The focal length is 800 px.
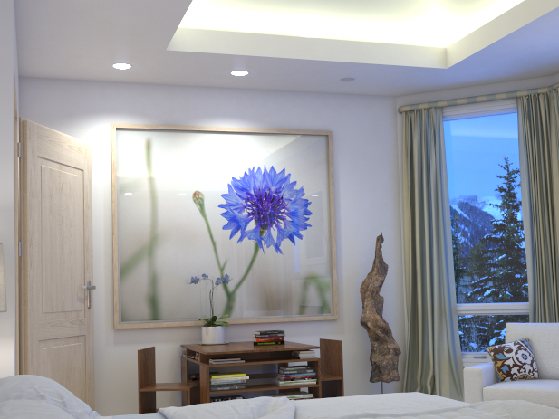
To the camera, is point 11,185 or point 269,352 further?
point 269,352

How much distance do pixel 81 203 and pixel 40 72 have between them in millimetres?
955

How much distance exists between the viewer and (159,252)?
5.78 metres

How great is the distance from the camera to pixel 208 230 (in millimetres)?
5905

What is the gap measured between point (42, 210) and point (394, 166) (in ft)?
9.29

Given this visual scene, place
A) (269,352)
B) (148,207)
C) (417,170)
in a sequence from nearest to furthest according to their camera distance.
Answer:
(269,352)
(148,207)
(417,170)

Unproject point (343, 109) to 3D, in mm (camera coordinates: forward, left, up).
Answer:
(6342, -508, 784)

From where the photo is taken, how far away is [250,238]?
599 cm

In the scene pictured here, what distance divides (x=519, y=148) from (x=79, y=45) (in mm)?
3226

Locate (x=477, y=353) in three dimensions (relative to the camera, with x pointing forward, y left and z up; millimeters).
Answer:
(6046, -1511, -1097)

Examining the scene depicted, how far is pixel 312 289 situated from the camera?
20.0ft

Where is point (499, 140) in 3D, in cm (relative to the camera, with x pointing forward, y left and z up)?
(616, -170, 53)

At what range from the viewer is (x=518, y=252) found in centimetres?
603

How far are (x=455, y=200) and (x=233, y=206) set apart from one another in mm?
1750

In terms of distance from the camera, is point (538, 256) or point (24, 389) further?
point (538, 256)

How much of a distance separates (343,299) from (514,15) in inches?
96.4

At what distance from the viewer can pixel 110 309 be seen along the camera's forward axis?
222 inches

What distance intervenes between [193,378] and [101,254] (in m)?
1.09

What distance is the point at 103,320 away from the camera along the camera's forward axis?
5626 millimetres

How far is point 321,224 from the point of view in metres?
6.17

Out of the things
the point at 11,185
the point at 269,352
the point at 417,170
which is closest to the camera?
the point at 11,185

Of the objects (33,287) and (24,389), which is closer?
(24,389)

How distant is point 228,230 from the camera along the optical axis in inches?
234
